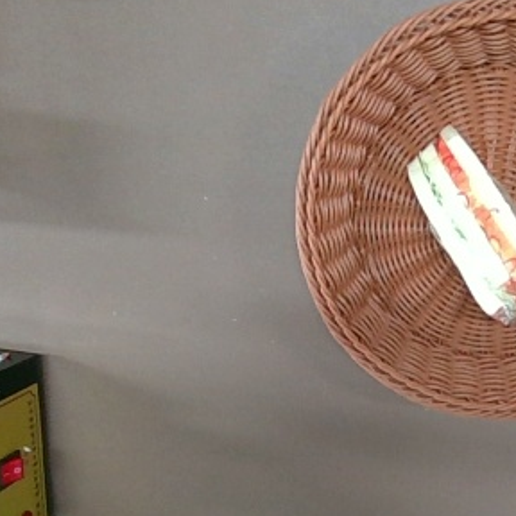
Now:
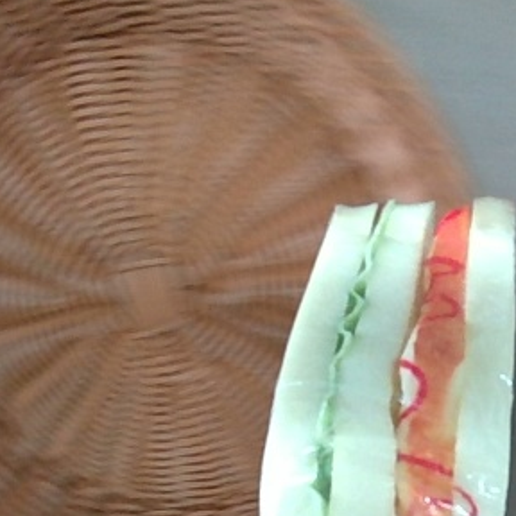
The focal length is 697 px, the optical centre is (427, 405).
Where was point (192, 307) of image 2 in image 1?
hidden
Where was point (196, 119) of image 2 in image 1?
out of view
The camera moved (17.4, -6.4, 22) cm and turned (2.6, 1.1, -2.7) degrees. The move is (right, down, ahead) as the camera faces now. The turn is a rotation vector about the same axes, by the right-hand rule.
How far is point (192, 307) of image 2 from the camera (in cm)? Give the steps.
Same point in image 1: hidden, so can't triangulate
Depth ≈ 32.5 cm
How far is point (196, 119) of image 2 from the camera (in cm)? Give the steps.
Same point in image 1: out of view, so can't triangulate
Depth ≈ 30.0 cm
